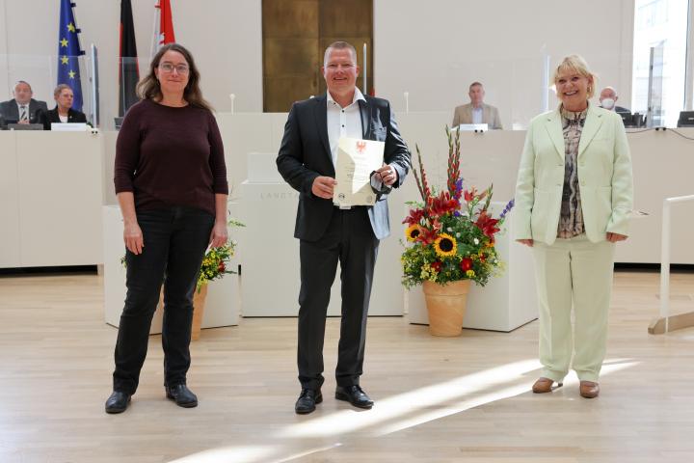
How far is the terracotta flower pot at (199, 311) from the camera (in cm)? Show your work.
Edge pixels: (202, 284), (193, 340)
True size: about 33.4 cm
Apparent size = sqrt((202 - 193)^2 + (340 - 284)^2) = 57 px
Focal length: about 820 px
Distance = focal length * true size / apparent size = 820 * 33.4 / 57 = 480.5 cm
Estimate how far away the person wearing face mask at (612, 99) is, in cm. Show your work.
Edge pixels: (605, 87), (625, 113)
True size: about 31.4 cm
Apparent size = sqrt((625 - 605)^2 + (113 - 87)^2) = 33 px
Distance = focal length * true size / apparent size = 820 * 31.4 / 33 = 780.2 cm
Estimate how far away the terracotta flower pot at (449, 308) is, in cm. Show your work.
Edge pixels: (449, 282), (449, 337)
True size: about 32.6 cm
Apparent size = 337 - 282 = 55 px
Distance = focal length * true size / apparent size = 820 * 32.6 / 55 = 486.0 cm
